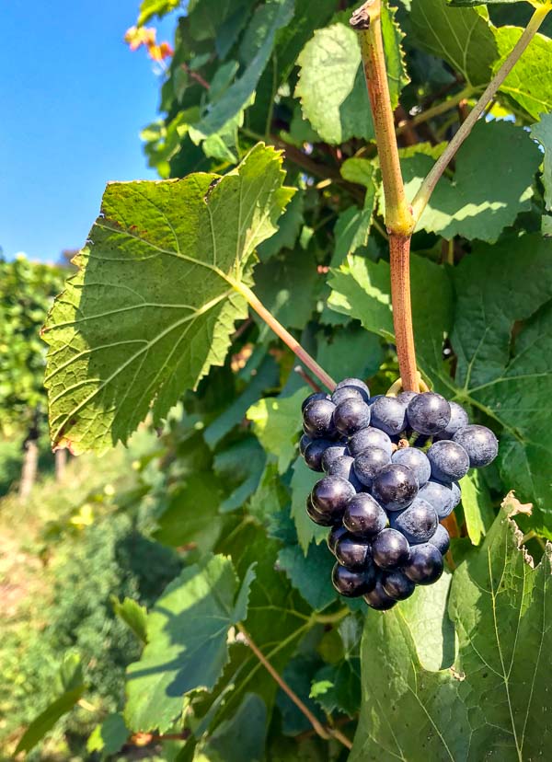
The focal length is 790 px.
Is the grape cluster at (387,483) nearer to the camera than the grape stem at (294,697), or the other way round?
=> grape cluster
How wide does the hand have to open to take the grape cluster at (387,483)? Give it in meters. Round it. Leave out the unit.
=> 0.07
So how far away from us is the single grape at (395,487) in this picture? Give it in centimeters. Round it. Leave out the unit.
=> 24
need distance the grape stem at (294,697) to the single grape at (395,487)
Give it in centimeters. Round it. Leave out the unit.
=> 19
